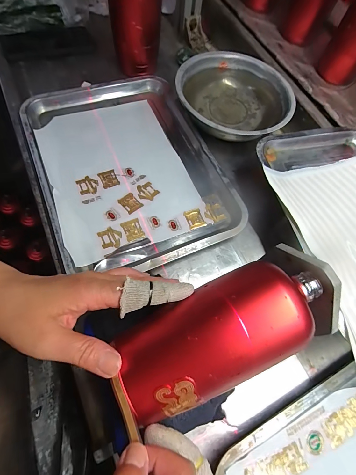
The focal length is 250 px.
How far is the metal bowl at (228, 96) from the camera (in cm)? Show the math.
Edge pixels: (178, 97), (295, 97)
Real size: about 20.5 cm
Size in pixels = 295 - 178 = 117 px
Depth = focal length * real size / size in pixels = 250 * 20.5 / 117 = 43.8 cm
